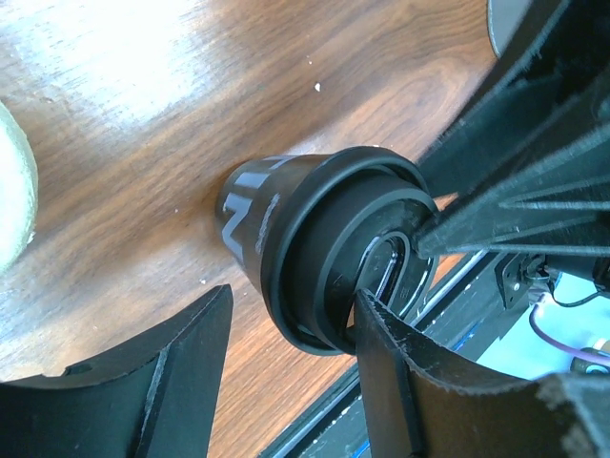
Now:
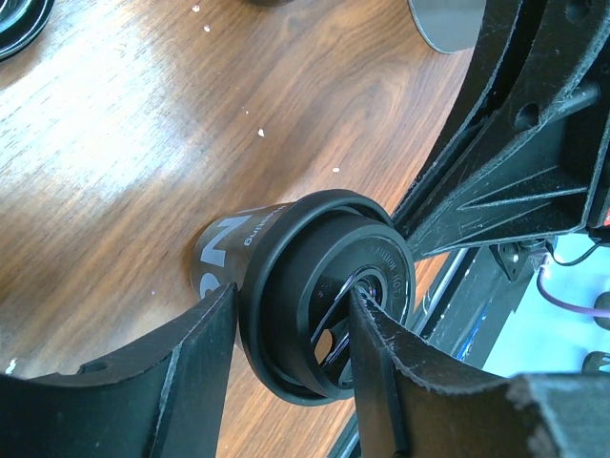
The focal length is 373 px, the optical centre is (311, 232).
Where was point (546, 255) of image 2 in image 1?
[544, 294]
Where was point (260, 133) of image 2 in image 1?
[317, 87]
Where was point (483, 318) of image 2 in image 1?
[470, 335]
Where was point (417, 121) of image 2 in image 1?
hidden
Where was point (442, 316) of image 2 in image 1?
[433, 321]
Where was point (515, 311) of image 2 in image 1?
[500, 339]
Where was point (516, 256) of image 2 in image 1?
[517, 284]
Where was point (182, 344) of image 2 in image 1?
on the gripper
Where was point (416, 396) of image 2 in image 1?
on the gripper
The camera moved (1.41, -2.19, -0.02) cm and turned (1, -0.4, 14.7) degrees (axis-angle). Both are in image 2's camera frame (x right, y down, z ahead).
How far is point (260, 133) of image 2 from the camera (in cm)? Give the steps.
In image 1: (317, 87)
Lens distortion: small
Corrected for the turn = (317, 87) rotated by (-1, 0.4, -14.7) degrees = (284, 97)
Parallax in y = 97 − 133 = -36 px
Pixels from centre = 97 − 232 = -135 px
Depth = (focal length × move down − pixels from centre × move ahead) / parallax = (373 × (-2.19) − (-135) × (-0.02)) / (-36) = (-816.87 − 2.7) / (-36) = -819.57 / (-36) = 22.8 cm
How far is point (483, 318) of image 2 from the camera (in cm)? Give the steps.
In image 1: (470, 335)
Lens distortion: small
Corrected for the turn = (470, 335) rotated by (-1, 0.4, -14.7) degrees = (496, 298)
Parallax in y = 298 − 318 = -20 px
Pixels from centre = 298 − 232 = 66 px
Depth = (focal length × move down − pixels from centre × move ahead) / parallax = (373 × (-2.19) − 66 × (-0.02)) / (-20) = (-816.87 − (-1.32)) / (-20) = -815.55 / (-20) = 40.8 cm
